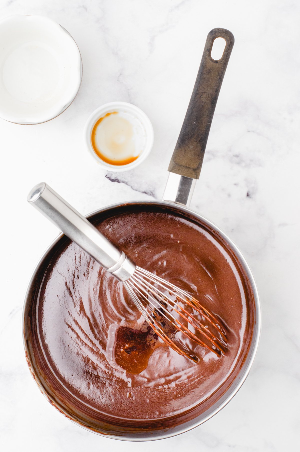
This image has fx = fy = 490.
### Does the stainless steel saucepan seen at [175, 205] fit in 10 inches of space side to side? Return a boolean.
true

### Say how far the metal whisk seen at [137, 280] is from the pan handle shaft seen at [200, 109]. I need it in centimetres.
The distance is about 15.3 centimetres.

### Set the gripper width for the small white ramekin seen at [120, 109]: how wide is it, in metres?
0.064 metres

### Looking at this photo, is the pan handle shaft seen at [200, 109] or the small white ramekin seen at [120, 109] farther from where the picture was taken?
The small white ramekin is further away.

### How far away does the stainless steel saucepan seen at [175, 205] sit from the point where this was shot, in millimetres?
Its depth is about 406 millimetres.

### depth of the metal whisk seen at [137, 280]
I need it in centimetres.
The depth is 42.0 centimetres.

